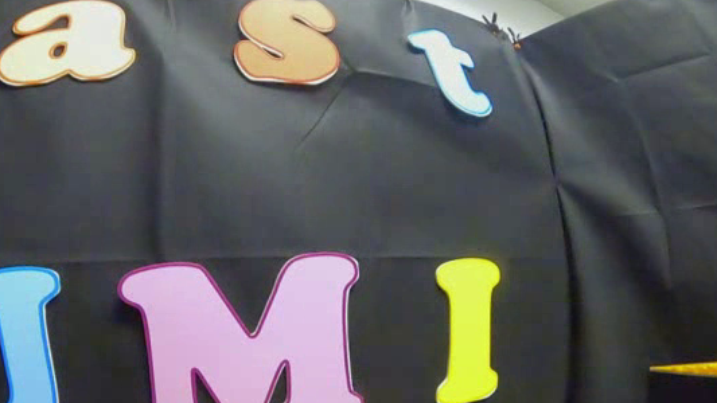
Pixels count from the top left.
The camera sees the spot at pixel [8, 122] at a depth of 54 cm.
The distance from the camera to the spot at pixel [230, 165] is 70 cm.
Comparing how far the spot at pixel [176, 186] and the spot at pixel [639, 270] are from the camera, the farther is the spot at pixel [639, 270].
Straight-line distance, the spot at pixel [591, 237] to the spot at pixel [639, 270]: 17 cm.
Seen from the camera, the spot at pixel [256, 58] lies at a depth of 80 cm.
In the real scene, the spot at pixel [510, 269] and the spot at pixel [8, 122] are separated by 102 cm, point to point.
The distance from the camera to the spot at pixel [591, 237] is 100 cm.
